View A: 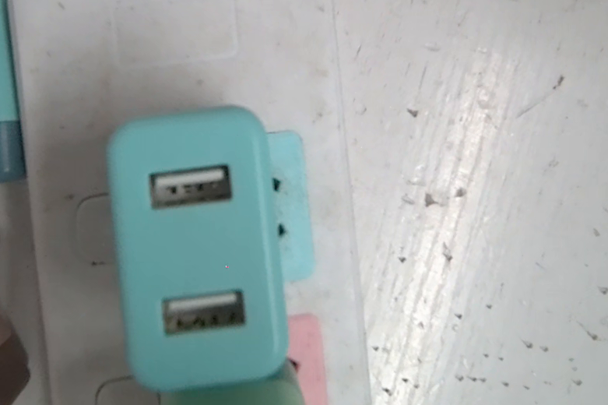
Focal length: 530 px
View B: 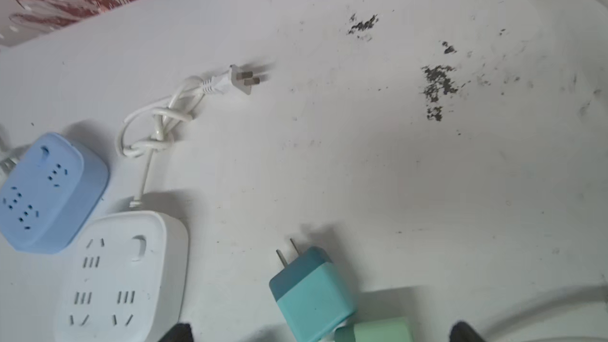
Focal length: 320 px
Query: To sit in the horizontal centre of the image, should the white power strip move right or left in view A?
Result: Right
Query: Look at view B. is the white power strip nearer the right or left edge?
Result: Left
